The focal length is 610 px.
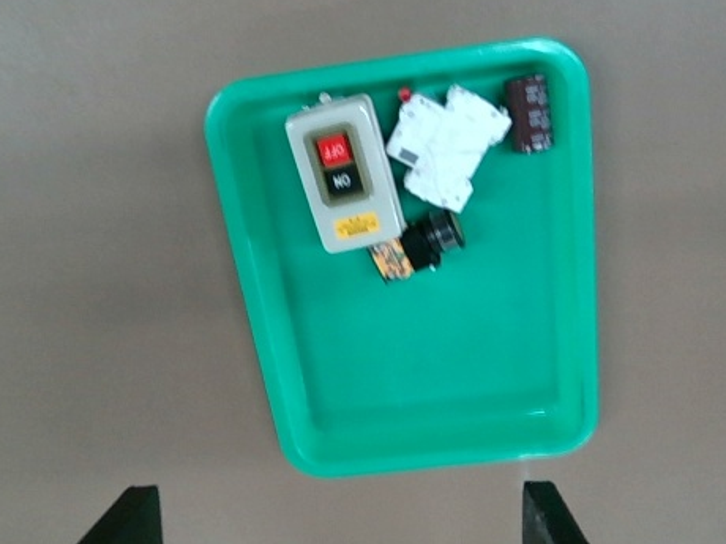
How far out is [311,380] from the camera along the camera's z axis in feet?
1.728

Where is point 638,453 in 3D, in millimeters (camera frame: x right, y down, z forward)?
(245, 161, 534)

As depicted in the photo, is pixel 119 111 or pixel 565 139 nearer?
pixel 565 139

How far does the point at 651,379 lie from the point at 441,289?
7.76 inches

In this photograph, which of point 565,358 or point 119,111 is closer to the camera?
point 119,111

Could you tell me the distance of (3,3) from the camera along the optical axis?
0.428 m

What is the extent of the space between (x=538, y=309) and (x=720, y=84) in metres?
0.209

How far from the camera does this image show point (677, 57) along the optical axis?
41.3 centimetres

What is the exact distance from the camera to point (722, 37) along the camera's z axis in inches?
15.99

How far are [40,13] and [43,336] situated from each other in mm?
259

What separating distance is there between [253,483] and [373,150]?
341mm

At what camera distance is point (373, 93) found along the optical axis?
0.424 meters

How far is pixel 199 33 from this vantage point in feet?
1.401

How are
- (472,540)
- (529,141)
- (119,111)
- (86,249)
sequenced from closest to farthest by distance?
(529,141), (119,111), (86,249), (472,540)

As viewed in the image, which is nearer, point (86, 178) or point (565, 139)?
point (565, 139)

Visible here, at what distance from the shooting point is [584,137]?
413mm

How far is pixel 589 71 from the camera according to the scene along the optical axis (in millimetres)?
420

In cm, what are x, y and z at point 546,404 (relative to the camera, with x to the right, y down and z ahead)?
(15.8, 11.3, 51.9)

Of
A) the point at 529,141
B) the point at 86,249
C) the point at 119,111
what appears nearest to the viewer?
the point at 529,141

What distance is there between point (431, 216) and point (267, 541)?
1.204 ft

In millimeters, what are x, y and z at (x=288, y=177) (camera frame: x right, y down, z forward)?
(-56, -71, 458)

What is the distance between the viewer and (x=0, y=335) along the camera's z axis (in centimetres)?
52.8

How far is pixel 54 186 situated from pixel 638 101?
0.440 m
